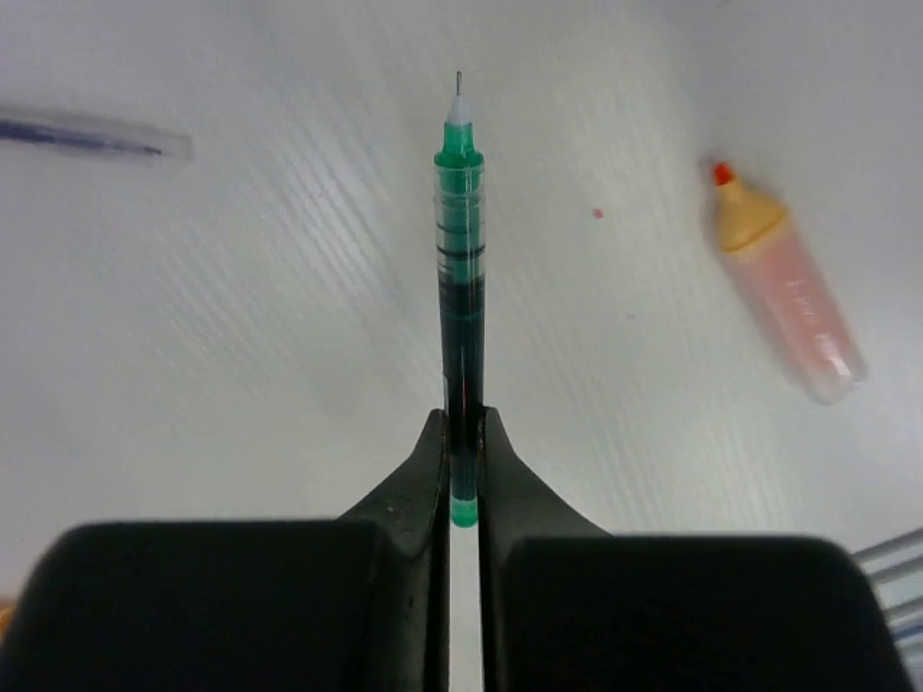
- If a person has spotted the green pen at pixel (460, 244), is looking rightward in the picture the right advice for finding the orange pen at pixel (785, 287)?
- Yes
- Using only one horizontal arrow key, which one, right or left, walks a crosshair from the orange pen at pixel (785, 287) onto the green pen at pixel (460, 244)?
- Left
